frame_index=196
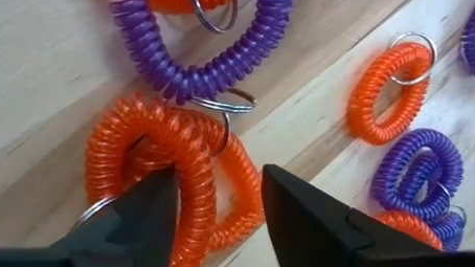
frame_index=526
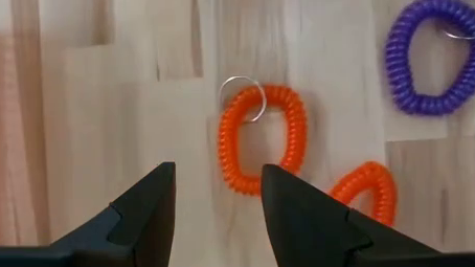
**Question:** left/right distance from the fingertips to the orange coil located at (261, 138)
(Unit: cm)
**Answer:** right: 2.4

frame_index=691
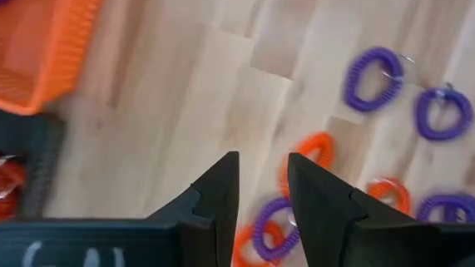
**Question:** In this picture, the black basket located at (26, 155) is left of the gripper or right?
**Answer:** left

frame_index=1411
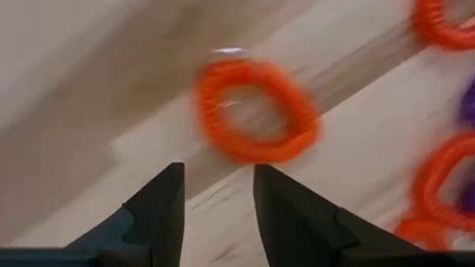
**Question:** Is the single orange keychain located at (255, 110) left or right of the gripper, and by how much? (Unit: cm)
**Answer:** right: 1.5

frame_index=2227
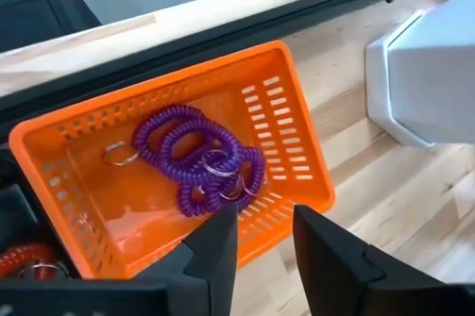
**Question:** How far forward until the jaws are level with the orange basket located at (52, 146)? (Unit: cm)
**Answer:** 5.7

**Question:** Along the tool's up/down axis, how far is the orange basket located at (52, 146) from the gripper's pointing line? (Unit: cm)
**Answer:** up: 1.1

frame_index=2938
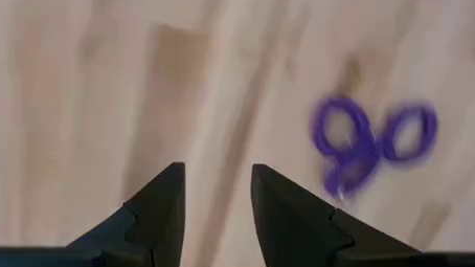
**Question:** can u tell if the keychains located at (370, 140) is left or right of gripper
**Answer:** right

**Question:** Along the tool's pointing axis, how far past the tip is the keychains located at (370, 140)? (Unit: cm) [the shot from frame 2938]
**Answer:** 15.2

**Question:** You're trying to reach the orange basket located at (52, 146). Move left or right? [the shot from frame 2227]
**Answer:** left

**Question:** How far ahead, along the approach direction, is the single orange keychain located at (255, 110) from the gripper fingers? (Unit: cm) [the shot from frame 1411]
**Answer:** 3.8

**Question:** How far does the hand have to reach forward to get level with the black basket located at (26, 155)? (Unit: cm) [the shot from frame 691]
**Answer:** 9.8

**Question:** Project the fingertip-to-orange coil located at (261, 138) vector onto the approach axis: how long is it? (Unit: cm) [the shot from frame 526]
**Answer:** 6.2

